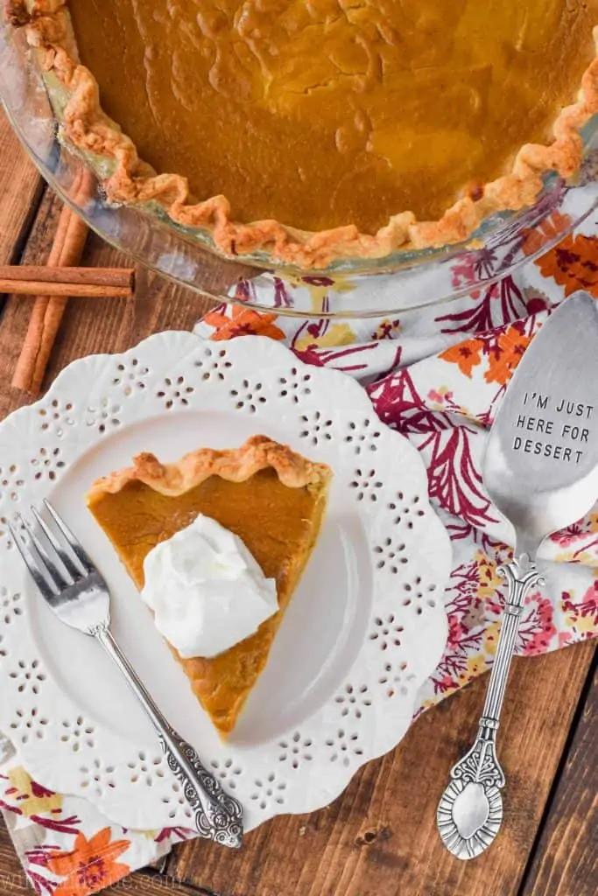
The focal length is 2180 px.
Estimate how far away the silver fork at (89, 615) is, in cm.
92.1
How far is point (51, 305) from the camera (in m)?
0.951
